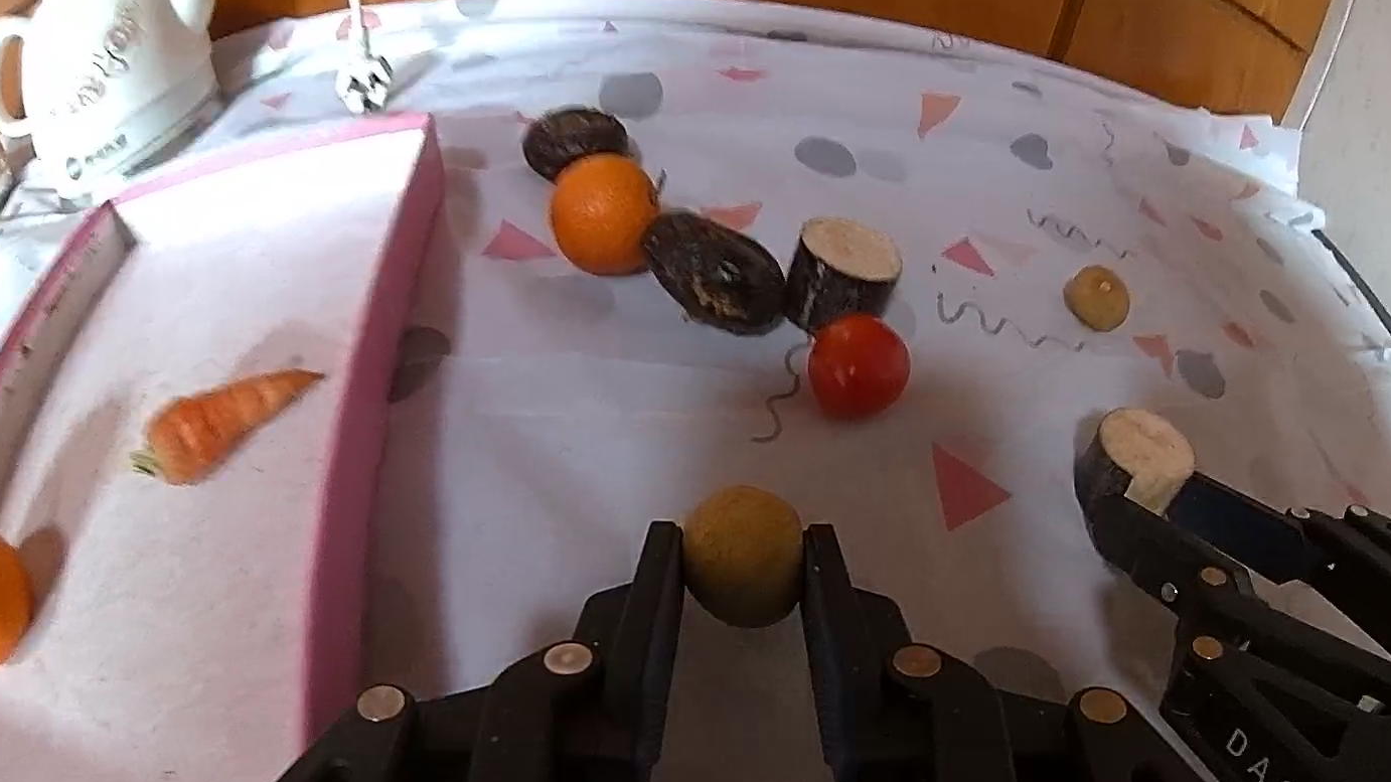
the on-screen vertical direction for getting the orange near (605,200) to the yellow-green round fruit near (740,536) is down
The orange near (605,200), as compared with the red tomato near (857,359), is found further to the left in the image.
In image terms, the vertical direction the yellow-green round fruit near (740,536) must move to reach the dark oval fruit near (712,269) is up.
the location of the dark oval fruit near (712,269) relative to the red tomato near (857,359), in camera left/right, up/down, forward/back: 39 millimeters left, 25 millimeters up and 3 millimeters forward
